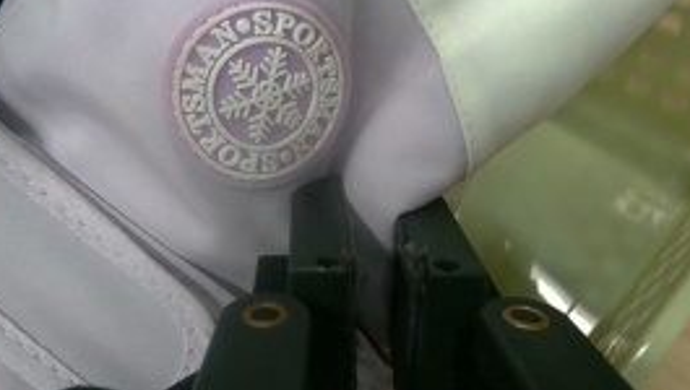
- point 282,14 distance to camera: 7.7 cm.
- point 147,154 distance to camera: 8.3 cm.
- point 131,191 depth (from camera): 8.4 cm.
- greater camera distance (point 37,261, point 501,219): Point 501,219.
